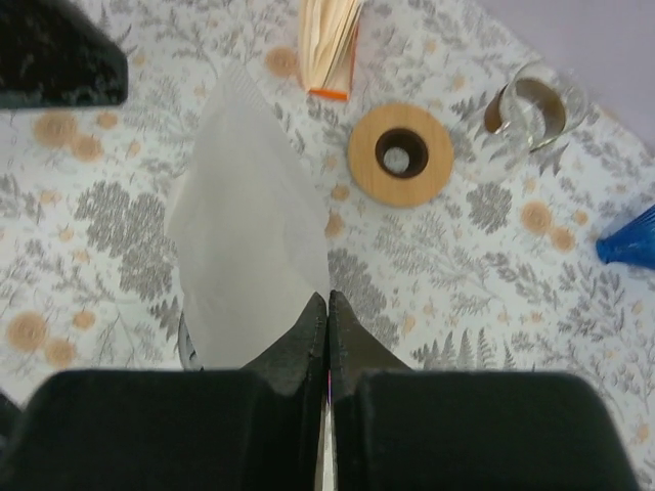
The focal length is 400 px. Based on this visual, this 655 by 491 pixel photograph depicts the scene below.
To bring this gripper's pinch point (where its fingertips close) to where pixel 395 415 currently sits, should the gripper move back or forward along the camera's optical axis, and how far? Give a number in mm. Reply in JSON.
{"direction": "back", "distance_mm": 118}

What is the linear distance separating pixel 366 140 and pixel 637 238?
32.7 cm

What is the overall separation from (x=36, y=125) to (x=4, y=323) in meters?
0.22

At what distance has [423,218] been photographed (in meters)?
0.47

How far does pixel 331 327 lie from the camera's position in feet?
0.35

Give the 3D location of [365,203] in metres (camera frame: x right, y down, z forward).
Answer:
(0.039, -0.054, 0.463)

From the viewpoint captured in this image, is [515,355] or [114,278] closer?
[114,278]

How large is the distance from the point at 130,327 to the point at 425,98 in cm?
42.7

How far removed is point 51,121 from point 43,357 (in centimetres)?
25.6

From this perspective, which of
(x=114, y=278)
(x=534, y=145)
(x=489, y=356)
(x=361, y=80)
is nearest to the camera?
(x=534, y=145)

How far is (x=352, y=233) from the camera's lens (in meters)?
0.46

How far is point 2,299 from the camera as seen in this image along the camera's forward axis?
0.41 meters

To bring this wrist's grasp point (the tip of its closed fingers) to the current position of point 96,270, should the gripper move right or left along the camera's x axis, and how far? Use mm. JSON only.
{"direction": "left", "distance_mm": 248}

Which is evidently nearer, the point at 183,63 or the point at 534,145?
the point at 534,145

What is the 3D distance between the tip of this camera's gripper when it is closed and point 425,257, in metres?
0.33

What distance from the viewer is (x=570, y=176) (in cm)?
49.4

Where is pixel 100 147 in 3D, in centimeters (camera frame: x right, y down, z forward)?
(-25.7, -11.4, 44.2)

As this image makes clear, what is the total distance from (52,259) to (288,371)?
448 mm

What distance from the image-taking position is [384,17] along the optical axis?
501 mm

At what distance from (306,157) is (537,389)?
0.45 m

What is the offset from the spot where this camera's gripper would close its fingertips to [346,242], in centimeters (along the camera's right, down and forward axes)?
(1.8, -2.7, 30.4)

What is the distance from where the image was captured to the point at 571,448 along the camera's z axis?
0.03 metres

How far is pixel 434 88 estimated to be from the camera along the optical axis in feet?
1.62

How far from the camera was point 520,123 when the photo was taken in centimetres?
36.9

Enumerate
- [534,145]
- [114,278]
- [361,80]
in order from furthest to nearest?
[361,80] → [114,278] → [534,145]

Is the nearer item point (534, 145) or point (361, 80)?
point (534, 145)

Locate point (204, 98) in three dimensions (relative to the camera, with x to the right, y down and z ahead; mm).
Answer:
(-148, -175, 462)
